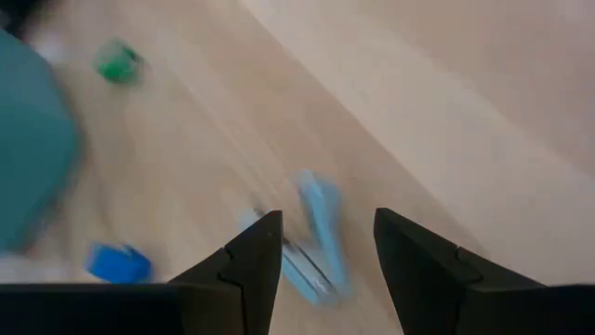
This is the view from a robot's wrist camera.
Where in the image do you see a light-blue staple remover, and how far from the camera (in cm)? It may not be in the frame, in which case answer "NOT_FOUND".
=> [330, 234], 15.2 cm
